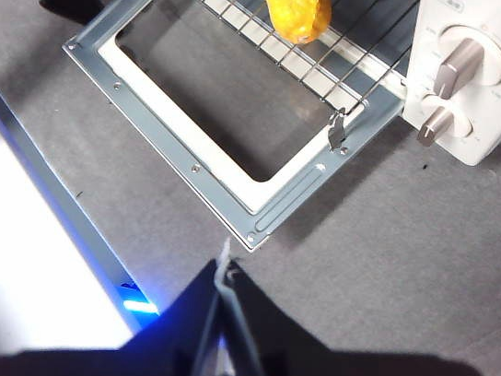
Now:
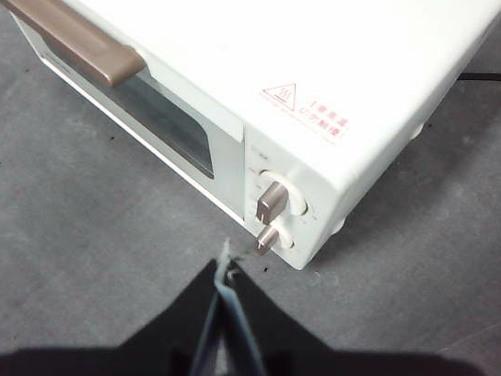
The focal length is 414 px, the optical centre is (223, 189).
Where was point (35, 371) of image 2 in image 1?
on the gripper
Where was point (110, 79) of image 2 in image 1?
out of view
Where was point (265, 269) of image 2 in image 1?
[424, 166]
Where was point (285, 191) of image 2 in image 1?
[481, 50]
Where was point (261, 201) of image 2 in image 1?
[444, 65]
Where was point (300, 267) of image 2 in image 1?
[474, 162]
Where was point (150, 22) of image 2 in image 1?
out of view
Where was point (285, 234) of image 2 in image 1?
[462, 117]
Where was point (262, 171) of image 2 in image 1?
[446, 29]
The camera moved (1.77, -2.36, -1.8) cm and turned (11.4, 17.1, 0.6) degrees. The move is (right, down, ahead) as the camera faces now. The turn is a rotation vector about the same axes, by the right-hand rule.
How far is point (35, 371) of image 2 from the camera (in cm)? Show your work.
In image 1: it moves with the camera, so can't triangulate
Depth ~ 5.3 cm
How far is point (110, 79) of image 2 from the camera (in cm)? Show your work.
In image 1: out of view, so can't triangulate
Depth ~ 24.1 cm
